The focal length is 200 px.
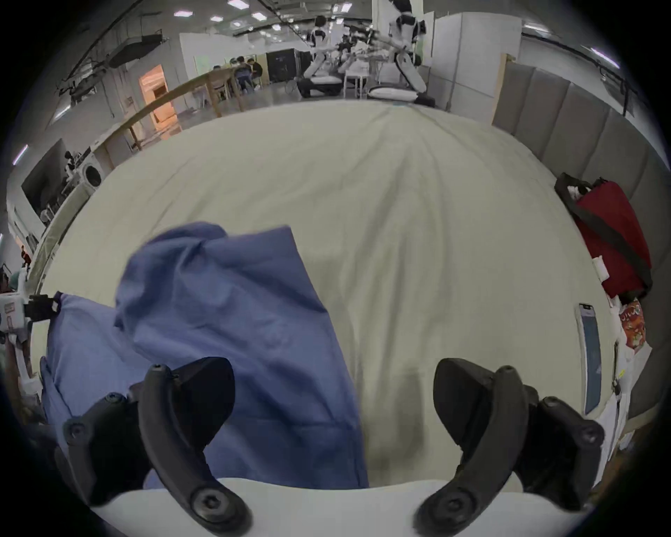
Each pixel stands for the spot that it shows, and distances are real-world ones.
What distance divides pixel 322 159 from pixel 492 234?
239mm

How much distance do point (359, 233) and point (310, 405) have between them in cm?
13.8

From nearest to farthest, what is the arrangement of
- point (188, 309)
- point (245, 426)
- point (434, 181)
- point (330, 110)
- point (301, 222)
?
point (245, 426)
point (188, 309)
point (301, 222)
point (434, 181)
point (330, 110)

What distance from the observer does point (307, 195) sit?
0.20 meters

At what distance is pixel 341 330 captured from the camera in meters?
0.13

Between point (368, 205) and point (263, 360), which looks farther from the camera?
point (368, 205)

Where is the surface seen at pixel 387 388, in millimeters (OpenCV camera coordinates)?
(32, 73, 105)

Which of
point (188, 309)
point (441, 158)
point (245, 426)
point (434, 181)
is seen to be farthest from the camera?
point (441, 158)

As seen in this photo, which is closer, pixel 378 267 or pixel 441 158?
pixel 378 267

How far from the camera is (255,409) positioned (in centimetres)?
9.7

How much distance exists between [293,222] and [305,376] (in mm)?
133

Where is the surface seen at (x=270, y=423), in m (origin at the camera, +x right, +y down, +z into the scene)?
(-0.039, 0.094, 0.092)

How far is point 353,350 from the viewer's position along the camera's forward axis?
0.389 ft

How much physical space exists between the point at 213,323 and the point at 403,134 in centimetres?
42.5

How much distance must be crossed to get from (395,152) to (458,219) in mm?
158

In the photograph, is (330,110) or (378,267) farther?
(330,110)

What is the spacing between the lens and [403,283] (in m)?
0.14

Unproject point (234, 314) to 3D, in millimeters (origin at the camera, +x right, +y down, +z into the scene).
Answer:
(-74, 34, 132)

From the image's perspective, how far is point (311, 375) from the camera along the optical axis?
110 mm

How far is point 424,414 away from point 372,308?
8.1 centimetres

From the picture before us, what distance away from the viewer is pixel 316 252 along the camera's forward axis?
0.16m

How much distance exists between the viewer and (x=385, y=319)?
12.9cm

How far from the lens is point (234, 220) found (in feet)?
0.61
